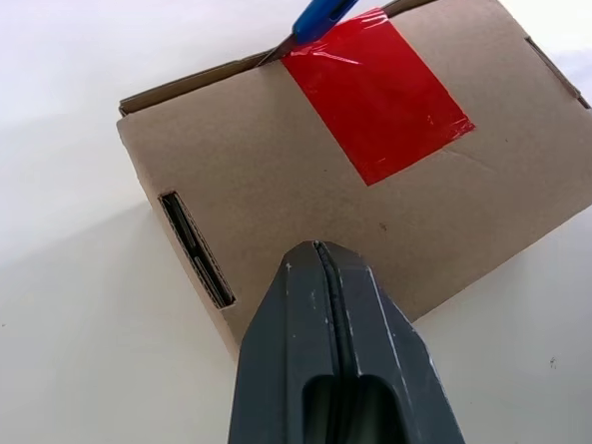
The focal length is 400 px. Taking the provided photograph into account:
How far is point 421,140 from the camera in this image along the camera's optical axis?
0.119 metres

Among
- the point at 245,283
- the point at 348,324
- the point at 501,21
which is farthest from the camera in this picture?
the point at 501,21

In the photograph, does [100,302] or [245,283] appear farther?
[100,302]

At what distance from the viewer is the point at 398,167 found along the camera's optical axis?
0.376 ft

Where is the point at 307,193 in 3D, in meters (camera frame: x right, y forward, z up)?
(0.003, 0.108, 0.008)

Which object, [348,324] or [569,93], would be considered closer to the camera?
[348,324]

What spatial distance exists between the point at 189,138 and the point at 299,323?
0.221 feet

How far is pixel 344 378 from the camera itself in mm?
57

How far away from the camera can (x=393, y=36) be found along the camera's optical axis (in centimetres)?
13.1

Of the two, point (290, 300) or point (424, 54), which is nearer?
point (290, 300)

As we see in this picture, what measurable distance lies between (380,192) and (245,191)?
38 millimetres

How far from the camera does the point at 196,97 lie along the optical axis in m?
0.113

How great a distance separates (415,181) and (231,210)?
5.3cm

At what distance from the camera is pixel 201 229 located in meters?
0.101

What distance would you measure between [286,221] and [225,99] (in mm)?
41

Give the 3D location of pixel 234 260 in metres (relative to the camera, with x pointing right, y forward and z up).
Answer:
(-0.016, 0.099, -0.010)

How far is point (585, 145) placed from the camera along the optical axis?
4.94 inches

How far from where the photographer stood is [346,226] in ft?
0.349

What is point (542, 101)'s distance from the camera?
0.129 m

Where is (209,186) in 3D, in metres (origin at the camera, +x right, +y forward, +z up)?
(-0.023, 0.105, 0.010)

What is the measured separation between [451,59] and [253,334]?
11.4 cm

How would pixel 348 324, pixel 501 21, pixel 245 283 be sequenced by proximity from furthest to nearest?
1. pixel 501 21
2. pixel 245 283
3. pixel 348 324
